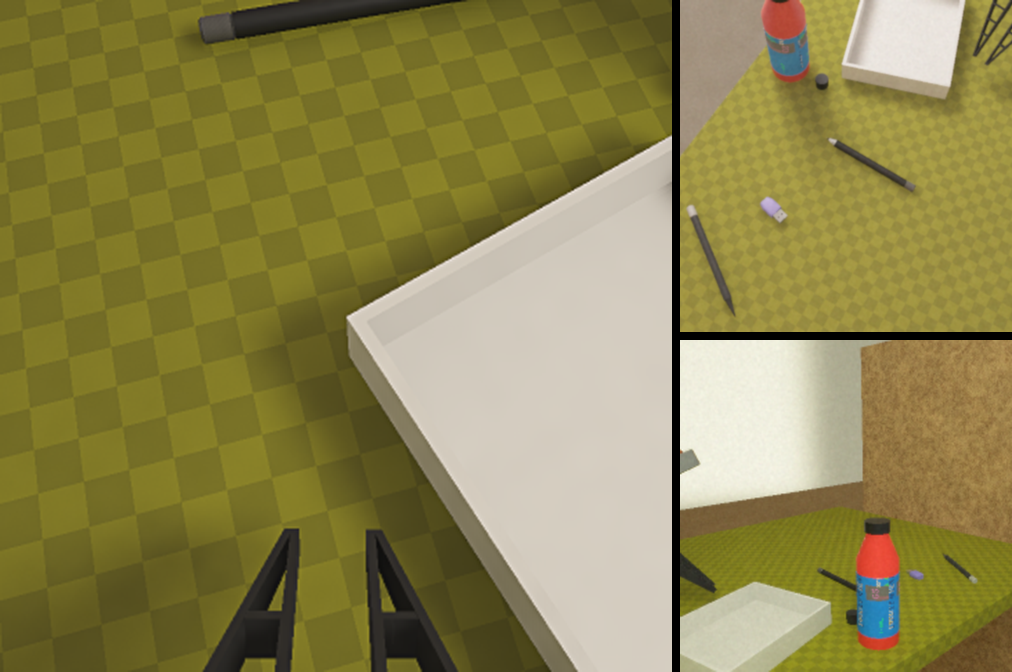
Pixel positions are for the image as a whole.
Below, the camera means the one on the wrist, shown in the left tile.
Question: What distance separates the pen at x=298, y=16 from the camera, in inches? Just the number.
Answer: 10.2

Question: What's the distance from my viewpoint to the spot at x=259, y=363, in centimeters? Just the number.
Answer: 21.7

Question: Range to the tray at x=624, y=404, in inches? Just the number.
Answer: 8.0

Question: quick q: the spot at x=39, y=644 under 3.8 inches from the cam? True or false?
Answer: False

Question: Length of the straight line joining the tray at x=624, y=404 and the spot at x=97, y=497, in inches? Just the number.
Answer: 6.1

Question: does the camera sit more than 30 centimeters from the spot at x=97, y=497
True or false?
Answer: False

